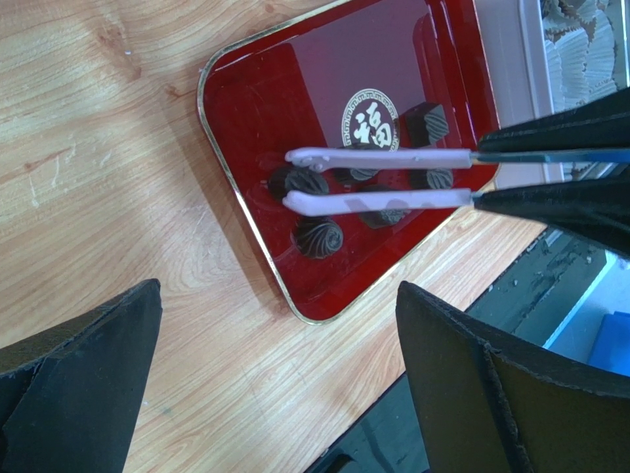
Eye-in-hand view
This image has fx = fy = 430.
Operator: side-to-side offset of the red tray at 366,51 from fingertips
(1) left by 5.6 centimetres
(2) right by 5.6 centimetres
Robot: 2
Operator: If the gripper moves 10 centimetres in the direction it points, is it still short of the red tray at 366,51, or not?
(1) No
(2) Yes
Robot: 2
